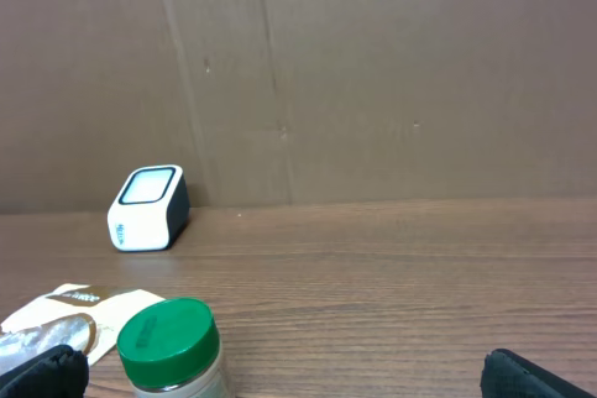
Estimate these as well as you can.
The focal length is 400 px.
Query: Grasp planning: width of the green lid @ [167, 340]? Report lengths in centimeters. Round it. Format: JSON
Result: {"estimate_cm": 6}
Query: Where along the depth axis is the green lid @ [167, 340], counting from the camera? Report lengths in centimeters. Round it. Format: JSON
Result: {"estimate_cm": 26}
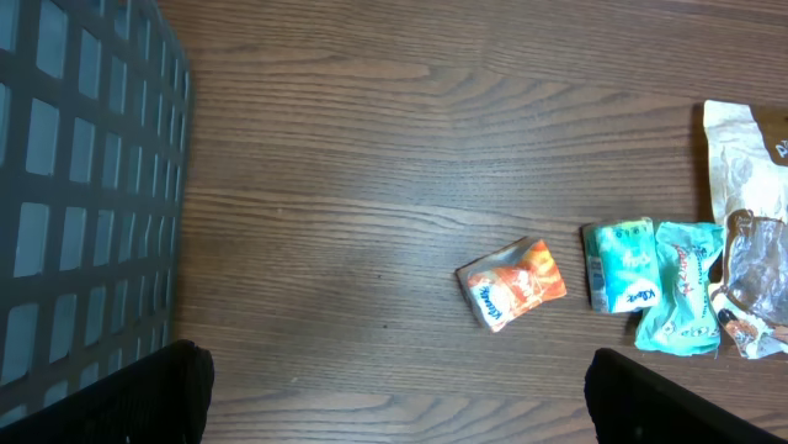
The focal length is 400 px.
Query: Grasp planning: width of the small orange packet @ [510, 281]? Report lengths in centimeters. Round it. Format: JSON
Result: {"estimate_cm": 5}
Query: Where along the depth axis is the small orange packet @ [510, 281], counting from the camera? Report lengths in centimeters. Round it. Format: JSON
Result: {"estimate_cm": 31}
